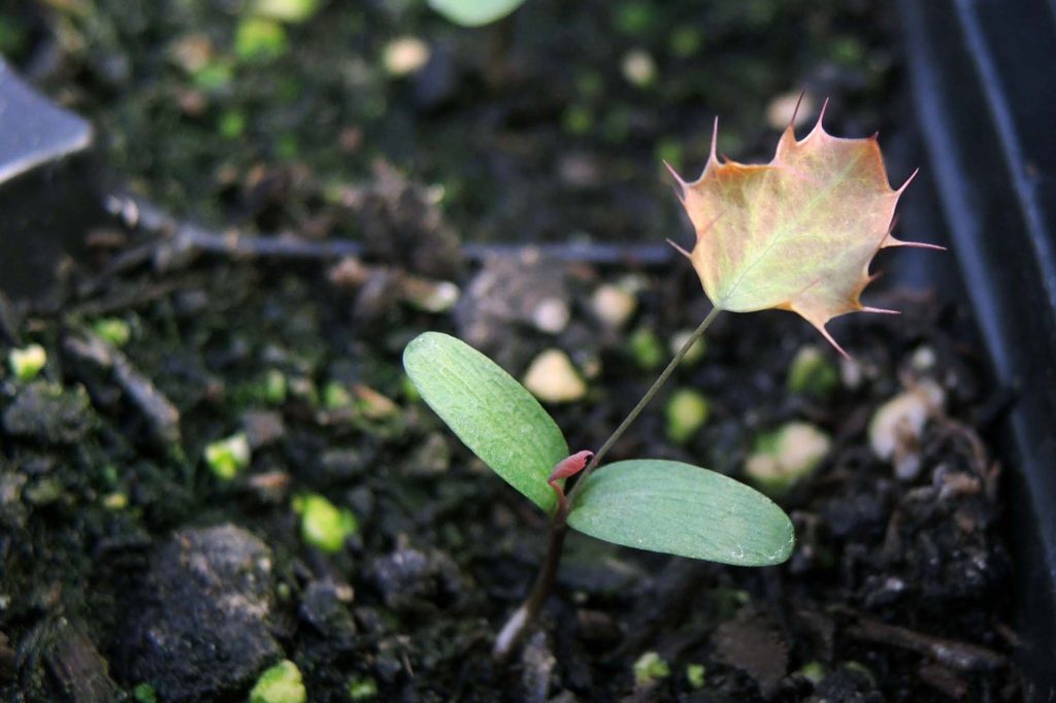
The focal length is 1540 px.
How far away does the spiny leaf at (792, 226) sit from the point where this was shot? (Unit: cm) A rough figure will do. 12 centimeters.
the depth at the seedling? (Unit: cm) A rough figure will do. 12 centimeters.
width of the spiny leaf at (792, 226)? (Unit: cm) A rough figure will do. 2 centimeters.
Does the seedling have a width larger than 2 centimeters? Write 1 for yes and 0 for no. 1
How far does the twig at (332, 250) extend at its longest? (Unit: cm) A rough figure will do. 6 centimeters.
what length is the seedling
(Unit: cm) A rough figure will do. 5 centimeters.
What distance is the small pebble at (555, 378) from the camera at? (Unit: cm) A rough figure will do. 16 centimeters.
